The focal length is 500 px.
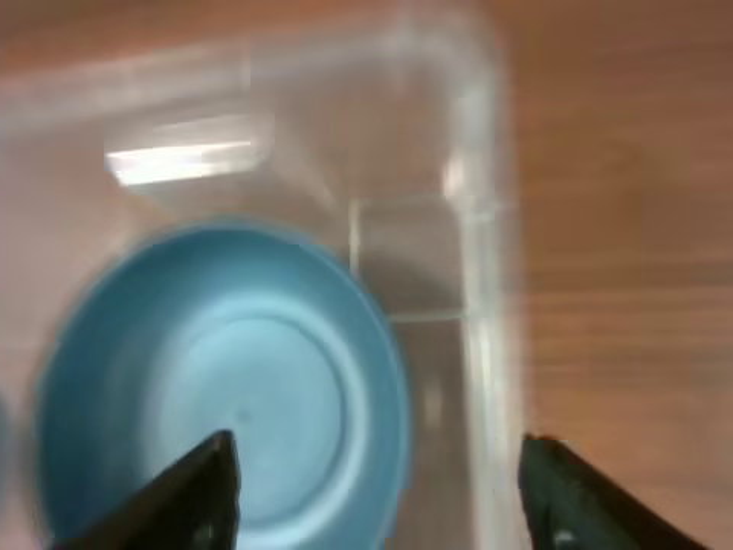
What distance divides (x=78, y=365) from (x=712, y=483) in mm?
338

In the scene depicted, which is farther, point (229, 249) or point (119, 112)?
point (229, 249)

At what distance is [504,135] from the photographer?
0.996ft

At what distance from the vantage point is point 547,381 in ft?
0.883

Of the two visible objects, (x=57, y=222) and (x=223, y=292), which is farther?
(x=57, y=222)

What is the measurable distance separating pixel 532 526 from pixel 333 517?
20.7cm

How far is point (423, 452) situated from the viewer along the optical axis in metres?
0.279

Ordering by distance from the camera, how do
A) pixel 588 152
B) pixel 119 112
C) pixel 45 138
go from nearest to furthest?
pixel 119 112 → pixel 45 138 → pixel 588 152

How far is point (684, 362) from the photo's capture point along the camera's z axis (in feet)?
0.827

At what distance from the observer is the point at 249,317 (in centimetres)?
30.8

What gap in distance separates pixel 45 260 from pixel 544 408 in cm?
36.7

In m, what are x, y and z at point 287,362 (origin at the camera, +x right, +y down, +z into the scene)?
(-0.048, 0.054, 0.306)

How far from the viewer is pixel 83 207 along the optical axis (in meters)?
0.382

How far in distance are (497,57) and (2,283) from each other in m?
0.397

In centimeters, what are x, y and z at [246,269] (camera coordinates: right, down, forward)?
(-6.9, -0.3, 29.0)

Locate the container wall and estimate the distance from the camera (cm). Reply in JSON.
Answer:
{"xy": [477, 229], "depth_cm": 17.3}

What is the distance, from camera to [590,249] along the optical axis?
0.907 ft

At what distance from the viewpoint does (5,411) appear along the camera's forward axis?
36.5cm
